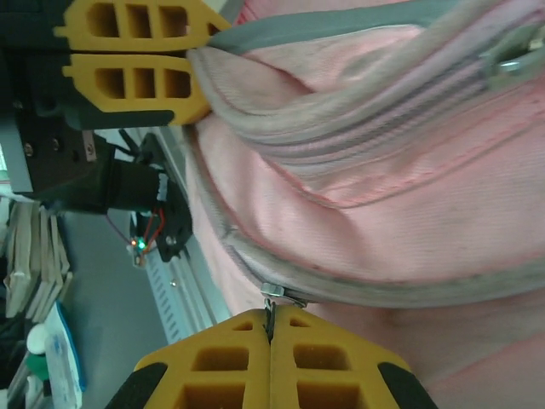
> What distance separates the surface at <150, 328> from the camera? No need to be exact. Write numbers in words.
seventeen inches
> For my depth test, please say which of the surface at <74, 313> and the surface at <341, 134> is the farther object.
the surface at <74, 313>
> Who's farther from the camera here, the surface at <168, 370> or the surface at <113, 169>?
the surface at <113, 169>
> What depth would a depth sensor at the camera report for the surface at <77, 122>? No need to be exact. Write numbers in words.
four inches
